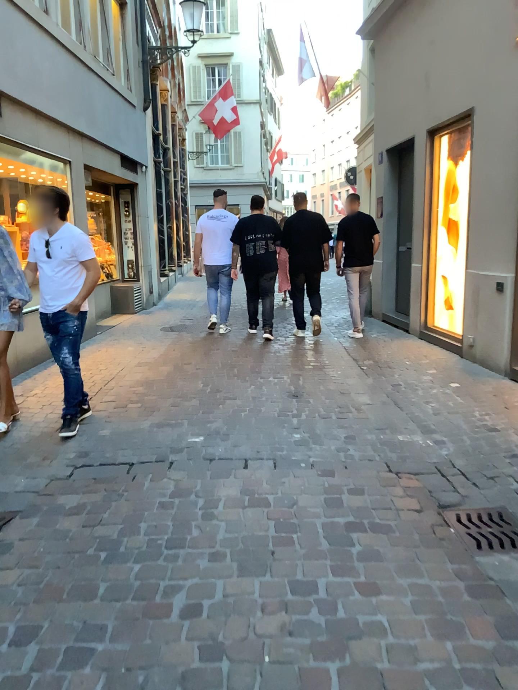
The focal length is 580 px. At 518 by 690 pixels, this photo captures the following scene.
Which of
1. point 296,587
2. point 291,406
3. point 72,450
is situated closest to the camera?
point 296,587

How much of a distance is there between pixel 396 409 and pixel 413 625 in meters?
2.60

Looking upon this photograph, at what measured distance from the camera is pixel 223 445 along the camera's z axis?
11.9ft

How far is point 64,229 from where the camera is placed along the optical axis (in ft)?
12.8

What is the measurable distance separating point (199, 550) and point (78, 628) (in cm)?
53

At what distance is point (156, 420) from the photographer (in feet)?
13.4

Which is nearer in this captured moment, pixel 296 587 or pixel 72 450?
pixel 296 587

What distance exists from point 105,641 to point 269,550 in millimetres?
756

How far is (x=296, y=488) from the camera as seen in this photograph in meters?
2.92

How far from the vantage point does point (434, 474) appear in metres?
3.16

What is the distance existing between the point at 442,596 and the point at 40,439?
2.82m

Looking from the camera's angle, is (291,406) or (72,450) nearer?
(72,450)

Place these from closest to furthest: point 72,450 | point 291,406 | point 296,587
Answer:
point 296,587 < point 72,450 < point 291,406

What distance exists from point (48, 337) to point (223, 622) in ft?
8.43

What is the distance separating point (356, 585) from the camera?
2.11m

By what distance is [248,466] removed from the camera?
325cm

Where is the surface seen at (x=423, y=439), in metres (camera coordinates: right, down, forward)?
(1.07, 0.66, 3.72)

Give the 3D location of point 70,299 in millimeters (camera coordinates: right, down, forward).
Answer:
(-1272, -259, 3908)

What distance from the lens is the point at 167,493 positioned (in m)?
2.83

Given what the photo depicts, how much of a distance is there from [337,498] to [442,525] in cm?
49

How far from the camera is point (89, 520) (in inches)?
106

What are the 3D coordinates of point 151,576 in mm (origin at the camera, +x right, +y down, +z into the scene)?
(-421, 944, 2273)
